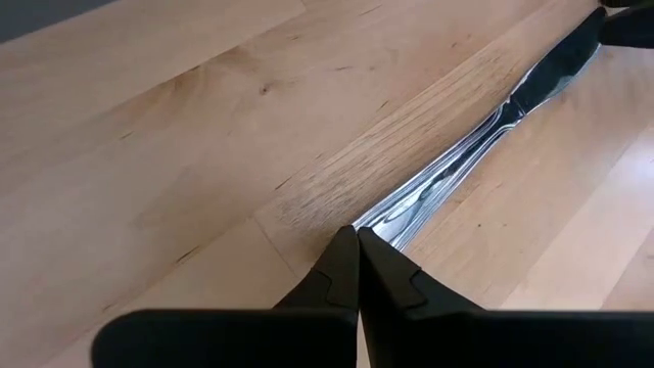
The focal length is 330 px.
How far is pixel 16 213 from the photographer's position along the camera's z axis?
87 millimetres

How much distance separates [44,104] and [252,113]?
0.185 feet

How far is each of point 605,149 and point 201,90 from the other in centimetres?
21.5

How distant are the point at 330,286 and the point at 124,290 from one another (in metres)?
0.068

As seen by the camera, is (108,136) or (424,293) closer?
(424,293)

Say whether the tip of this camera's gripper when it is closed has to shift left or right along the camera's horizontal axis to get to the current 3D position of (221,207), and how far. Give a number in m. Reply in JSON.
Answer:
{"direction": "left", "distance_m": 0.045}

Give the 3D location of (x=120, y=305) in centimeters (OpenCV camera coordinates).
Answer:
(-6.1, 3.4, 9.5)

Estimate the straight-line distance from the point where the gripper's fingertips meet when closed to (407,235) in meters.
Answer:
0.035

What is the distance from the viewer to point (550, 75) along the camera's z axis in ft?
0.562

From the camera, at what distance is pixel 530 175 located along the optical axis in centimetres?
16.6

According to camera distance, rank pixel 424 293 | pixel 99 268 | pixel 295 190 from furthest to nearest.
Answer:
pixel 295 190, pixel 99 268, pixel 424 293

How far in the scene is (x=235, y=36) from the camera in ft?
0.360

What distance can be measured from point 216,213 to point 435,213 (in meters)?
0.090

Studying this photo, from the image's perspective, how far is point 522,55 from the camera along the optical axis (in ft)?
0.539

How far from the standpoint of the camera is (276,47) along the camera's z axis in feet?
0.378

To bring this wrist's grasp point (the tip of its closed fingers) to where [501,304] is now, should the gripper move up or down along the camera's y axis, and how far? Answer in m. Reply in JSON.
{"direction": "down", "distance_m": 0.036}

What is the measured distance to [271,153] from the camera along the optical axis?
0.114 m

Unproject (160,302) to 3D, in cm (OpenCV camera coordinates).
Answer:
(-5.1, 3.4, 9.9)

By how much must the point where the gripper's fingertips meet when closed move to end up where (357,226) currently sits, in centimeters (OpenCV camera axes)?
(0.0, -0.4, 1.6)

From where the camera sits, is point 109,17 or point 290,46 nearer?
point 109,17

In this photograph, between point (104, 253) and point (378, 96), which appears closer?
point (104, 253)

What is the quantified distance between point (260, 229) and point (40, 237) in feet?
0.195

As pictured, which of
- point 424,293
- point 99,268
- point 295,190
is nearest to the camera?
point 424,293

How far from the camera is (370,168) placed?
0.423ft

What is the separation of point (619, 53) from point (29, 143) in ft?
0.926

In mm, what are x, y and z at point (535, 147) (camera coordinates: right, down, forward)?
(105, -20, 167)

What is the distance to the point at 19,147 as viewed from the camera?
8.7 cm
